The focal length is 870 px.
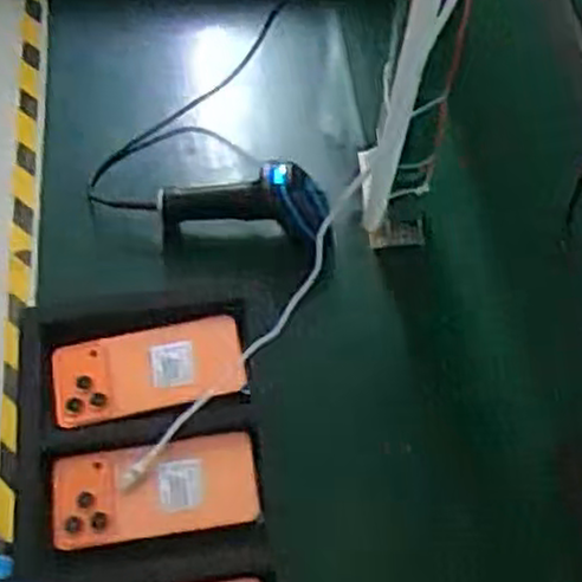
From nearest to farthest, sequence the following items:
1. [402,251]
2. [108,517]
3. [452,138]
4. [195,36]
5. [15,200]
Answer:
[108,517] < [452,138] < [402,251] < [195,36] < [15,200]

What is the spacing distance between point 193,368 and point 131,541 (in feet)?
0.502

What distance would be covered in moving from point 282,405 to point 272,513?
93 millimetres

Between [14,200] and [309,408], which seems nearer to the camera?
[309,408]

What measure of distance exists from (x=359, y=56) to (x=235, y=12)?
0.178m

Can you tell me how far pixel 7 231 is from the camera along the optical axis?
1814 mm

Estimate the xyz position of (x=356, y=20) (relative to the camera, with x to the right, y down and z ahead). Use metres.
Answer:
(0.083, -0.341, 1.091)

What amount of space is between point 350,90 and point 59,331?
0.504 m

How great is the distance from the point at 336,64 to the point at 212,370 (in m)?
0.507

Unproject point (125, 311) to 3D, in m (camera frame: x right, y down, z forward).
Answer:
(-0.151, 0.019, 0.796)

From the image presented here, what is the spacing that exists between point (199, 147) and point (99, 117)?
0.137 m

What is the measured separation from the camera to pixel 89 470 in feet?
2.368

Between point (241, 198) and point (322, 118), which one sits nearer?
point (241, 198)

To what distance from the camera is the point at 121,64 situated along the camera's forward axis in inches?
43.03

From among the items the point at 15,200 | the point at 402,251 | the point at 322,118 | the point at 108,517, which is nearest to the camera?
the point at 108,517

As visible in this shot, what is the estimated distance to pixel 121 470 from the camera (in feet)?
2.375

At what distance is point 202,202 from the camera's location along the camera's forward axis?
0.886 metres

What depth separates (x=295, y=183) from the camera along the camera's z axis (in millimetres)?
855

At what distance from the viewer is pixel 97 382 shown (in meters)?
0.765

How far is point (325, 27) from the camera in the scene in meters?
1.105

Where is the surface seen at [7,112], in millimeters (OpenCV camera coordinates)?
(-656, -412, 2001)

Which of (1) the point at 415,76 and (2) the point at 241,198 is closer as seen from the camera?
(1) the point at 415,76

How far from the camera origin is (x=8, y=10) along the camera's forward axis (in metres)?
2.136
